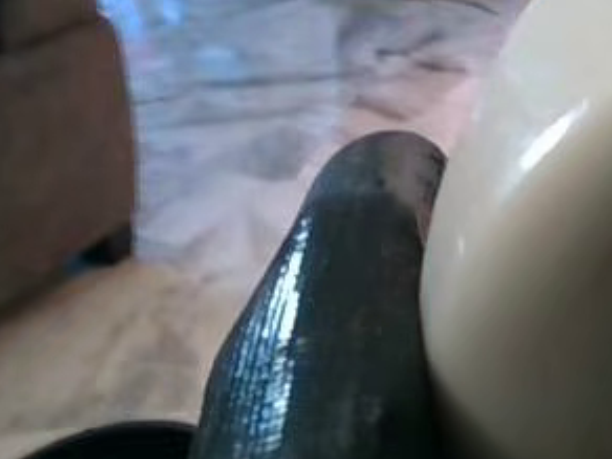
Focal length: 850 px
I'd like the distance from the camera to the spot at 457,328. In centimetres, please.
It's about 5.7 cm away.
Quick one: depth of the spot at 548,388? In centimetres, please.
I'd say 5.6 cm.
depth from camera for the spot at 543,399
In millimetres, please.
About 56 mm.
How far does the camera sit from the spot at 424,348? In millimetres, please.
Looks like 62 mm.
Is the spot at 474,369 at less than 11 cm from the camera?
yep
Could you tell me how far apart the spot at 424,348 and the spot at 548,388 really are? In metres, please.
It's about 0.010 m.
